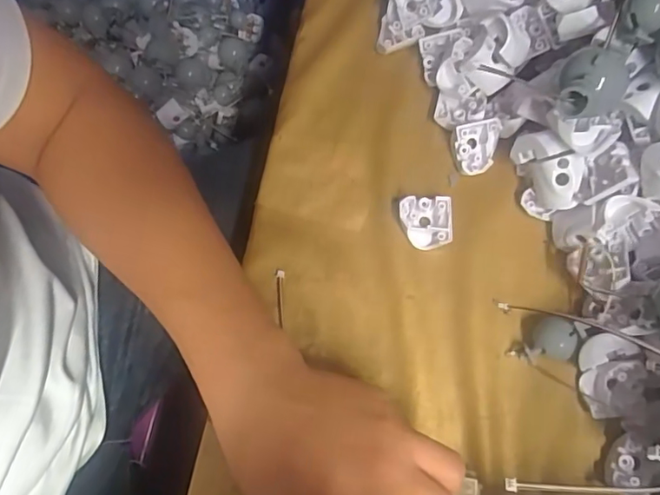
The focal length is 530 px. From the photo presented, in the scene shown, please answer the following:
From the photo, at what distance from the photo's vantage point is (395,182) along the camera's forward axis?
0.34 meters

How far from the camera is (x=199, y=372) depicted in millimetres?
244

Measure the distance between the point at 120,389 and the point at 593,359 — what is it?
0.33 m

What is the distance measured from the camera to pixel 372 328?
0.32 meters

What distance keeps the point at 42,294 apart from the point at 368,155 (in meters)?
0.23

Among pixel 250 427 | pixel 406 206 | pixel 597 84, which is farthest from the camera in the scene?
pixel 406 206

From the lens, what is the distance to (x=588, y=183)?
1.012 ft

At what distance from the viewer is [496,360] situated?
1.026 feet

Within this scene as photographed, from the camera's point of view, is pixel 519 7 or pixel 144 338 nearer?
pixel 519 7

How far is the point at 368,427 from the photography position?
0.23 meters

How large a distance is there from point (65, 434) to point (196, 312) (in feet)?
0.62

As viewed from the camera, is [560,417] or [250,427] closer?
[250,427]

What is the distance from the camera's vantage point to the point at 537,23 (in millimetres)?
336

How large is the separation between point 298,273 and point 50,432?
0.19m

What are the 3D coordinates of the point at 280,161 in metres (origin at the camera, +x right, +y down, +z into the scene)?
(-0.033, -0.058, 0.357)

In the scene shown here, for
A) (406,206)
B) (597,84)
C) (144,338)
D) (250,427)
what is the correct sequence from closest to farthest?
(250,427) < (597,84) < (406,206) < (144,338)

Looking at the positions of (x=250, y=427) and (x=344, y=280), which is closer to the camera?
(x=250, y=427)

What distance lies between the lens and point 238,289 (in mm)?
260

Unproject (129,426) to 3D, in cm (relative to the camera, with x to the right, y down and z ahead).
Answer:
(-16.5, 14.8, 43.6)

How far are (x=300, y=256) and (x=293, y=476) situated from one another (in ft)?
0.47

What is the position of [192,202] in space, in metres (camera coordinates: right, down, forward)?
(-0.074, -0.024, 0.285)

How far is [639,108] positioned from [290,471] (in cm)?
27.2

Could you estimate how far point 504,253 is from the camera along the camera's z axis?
33.3cm
